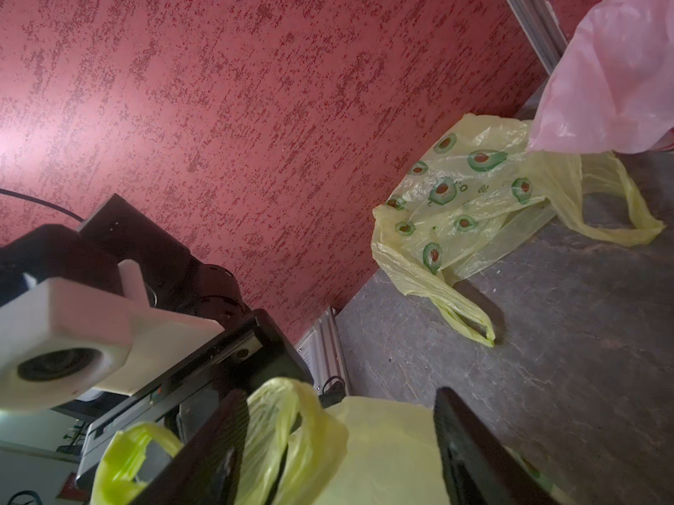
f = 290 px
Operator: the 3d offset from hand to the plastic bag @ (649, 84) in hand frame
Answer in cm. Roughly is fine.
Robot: 30 cm right, 9 cm up and 25 cm forward
